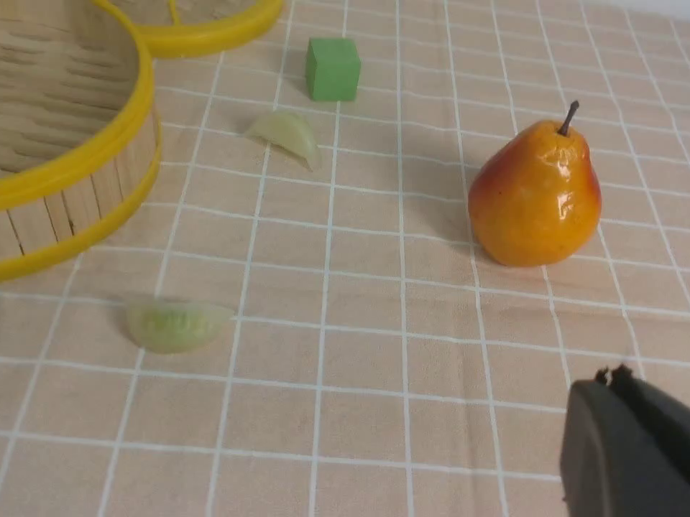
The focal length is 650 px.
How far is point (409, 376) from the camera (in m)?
0.364
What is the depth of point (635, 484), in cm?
8.0
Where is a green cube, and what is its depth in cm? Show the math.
Location: (334, 63)
Edge pixels: (333, 38), (333, 100)
Apparent size = 100 - 38 = 62 px
True size ≈ 4.7 cm
Depth = focal length * true size / apparent size = 650 * 4.7 / 62 = 49.3 cm
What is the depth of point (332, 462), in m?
0.328
